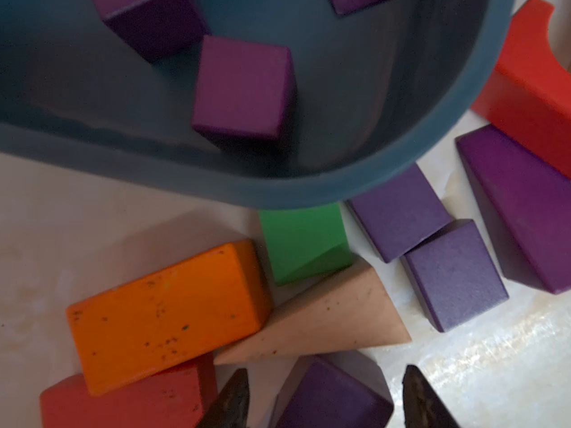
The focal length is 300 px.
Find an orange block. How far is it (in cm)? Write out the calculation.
Position in the image: (200, 304)
Edges: (153, 273), (187, 359)
Size in pixels = √((187 - 153)² + (359 - 273)²) = 92 px
Real size ≈ 2.8 cm
Distance = focal length × real size / size in pixels = 300 × 2.8 / 92 = 9.1 cm
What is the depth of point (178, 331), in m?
0.097
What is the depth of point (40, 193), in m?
0.128
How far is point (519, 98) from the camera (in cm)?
10.2
